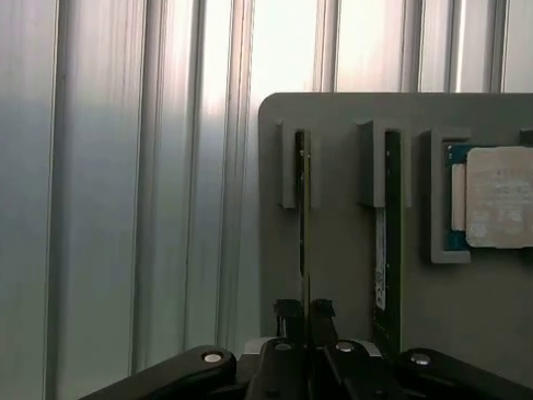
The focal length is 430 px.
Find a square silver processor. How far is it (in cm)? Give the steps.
Position in the image: (512, 182)
Edge pixels: (513, 146), (513, 248)
Apparent size = 248 − 146 = 102 px
Real size ≈ 4.3 cm
Distance = focal length × real size / apparent size = 430 × 4.3 / 102 = 18.1 cm
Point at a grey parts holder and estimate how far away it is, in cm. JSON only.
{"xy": [517, 316], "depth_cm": 19.3}
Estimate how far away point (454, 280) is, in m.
0.19
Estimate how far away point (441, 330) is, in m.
0.19
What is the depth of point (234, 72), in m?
0.20
